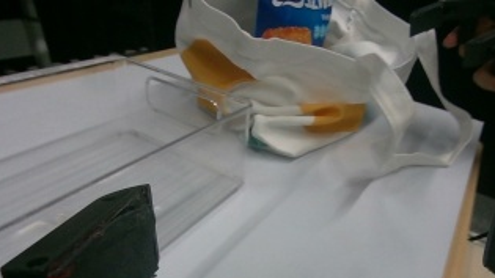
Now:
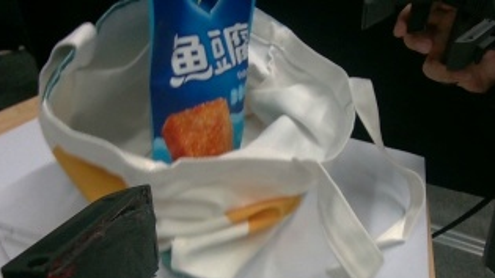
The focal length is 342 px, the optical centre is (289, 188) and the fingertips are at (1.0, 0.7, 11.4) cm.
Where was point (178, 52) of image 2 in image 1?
out of view
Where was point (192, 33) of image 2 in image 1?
out of view
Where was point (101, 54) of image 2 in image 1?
out of view
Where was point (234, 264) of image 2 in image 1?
[299, 146]
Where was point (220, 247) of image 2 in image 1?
[291, 130]
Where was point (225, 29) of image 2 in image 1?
out of view
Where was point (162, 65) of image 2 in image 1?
out of view
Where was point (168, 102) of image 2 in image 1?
[269, 17]
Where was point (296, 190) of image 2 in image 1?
[356, 99]
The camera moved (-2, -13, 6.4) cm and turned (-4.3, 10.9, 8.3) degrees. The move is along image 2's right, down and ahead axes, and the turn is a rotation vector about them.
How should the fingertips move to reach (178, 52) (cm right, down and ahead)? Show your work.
In image 1: out of view, so can't triangulate
Depth by eye ~ 26.4 cm
Right of the camera = (x - centre x) * depth / focal length = (178 - 289) * 26.4 / 342 = -8.6 cm
Down from the camera = (y - centre y) * depth / focal length = (52 - 188) * 26.4 / 342 = -10.5 cm
From the fingertips = (right, down, depth) - fingertips = (-8.6, -10.5, 26.4) - (1.0, 0.7, 11.4) = (-9.6, -11.2, 15.0) cm
Between the fingers? no
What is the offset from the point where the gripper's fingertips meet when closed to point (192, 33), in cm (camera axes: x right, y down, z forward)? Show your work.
In image 1: out of view, so can't triangulate
Depth by eye ~ 27.1 cm
Right of the camera = (x - centre x) * depth / focal length = (192 - 289) * 27.1 / 342 = -7.7 cm
Down from the camera = (y - centre y) * depth / focal length = (33 - 188) * 27.1 / 342 = -12.3 cm
From the fingertips = (right, down, depth) - fingertips = (-7.7, -12.3, 27.1) - (1.0, 0.7, 11.4) = (-8.7, -13.0, 15.7) cm
Between the fingers? no
